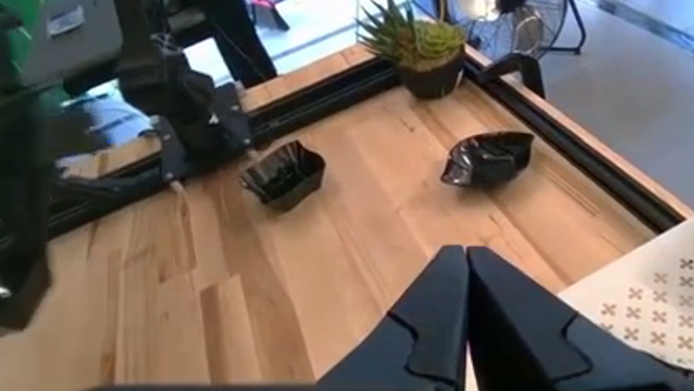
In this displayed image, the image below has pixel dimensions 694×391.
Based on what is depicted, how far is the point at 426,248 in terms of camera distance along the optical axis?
0.527 metres

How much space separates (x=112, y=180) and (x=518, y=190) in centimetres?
53.9

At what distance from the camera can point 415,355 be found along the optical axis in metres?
0.064

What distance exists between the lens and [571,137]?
0.555 m

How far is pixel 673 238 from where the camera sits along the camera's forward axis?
262 mm

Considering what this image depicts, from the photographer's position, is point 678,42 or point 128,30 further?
point 678,42

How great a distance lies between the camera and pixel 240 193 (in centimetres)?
70.1

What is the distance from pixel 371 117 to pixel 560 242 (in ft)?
1.113

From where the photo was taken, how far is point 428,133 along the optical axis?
66.5 centimetres

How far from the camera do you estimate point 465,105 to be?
0.686m

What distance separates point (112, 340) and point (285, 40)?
2.764m

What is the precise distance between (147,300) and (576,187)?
0.464m

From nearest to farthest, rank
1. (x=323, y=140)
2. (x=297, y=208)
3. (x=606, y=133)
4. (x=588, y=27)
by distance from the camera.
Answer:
(x=297, y=208), (x=323, y=140), (x=606, y=133), (x=588, y=27)

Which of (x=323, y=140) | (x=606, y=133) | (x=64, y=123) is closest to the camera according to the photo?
(x=64, y=123)

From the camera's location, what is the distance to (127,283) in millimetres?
642

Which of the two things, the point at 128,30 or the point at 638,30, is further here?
the point at 638,30

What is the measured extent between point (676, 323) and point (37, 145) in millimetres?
494

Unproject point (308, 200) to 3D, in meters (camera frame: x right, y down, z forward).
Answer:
(-0.042, 0.005, 0.644)

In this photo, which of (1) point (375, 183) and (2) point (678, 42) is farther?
(2) point (678, 42)

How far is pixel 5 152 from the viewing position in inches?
18.91

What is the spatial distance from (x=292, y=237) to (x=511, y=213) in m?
0.239

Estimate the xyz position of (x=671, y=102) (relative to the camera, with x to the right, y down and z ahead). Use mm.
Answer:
(1190, -341, 1825)

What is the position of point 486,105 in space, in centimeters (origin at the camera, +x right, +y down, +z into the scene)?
(18.0, -11.5, 67.0)
